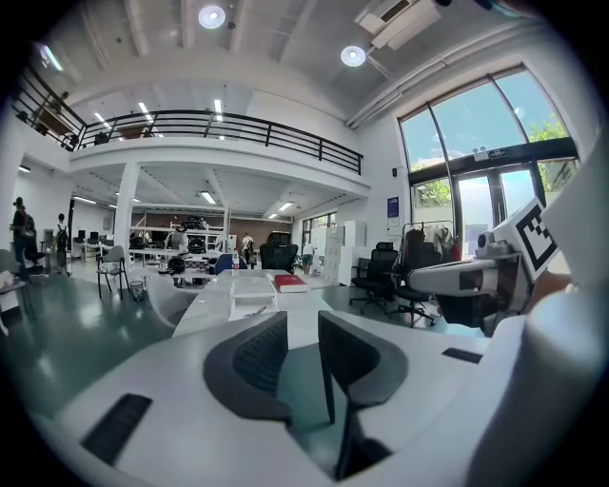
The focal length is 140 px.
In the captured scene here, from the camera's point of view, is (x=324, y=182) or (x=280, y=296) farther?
(x=324, y=182)

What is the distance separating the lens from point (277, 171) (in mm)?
2574

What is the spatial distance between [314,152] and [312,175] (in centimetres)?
76.9

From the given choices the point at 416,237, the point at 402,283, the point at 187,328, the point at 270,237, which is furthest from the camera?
the point at 416,237

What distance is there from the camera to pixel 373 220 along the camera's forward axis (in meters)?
3.476

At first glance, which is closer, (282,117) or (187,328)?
(187,328)

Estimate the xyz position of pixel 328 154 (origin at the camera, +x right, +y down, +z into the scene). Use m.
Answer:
(0.604, -2.196, 3.158)

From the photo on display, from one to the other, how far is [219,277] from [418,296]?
223.0 cm

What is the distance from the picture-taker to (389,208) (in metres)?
3.020

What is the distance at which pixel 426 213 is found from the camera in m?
2.492

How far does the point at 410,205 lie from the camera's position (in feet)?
9.066

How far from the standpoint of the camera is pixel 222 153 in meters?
2.141

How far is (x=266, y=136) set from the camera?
259.7cm

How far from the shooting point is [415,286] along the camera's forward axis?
5.82 inches

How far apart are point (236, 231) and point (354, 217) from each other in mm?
4131

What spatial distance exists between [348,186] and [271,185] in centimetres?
209.3

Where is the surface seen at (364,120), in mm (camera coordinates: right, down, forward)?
(1781, -3637, 3256)

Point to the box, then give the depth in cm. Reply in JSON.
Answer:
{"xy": [250, 286], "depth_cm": 66.1}
